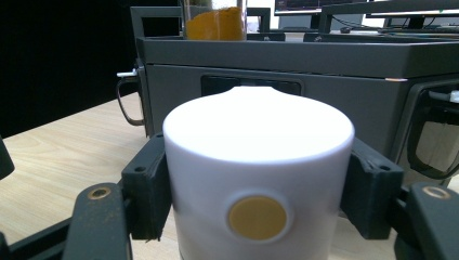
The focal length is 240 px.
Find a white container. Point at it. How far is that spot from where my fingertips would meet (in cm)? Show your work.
Where the fingertips would meet: pixel (247, 143), depth ≈ 11.2 cm
White container: pixel (259, 141), depth ≈ 6.4 cm
Forward = object depth - fingertip depth = 6.4 - 11.2 = -4.8 cm
Right of the fingertips ≈ -0.1 cm
Down from the fingertips ≈ -0.3 cm
Distance = √(forward² + right² + down²) = √((-4.8)² + (-0.1)² + (-0.3)²) = 4.8 cm
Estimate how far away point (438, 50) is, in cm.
14.1
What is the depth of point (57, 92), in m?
1.211
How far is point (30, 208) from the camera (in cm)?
20.6
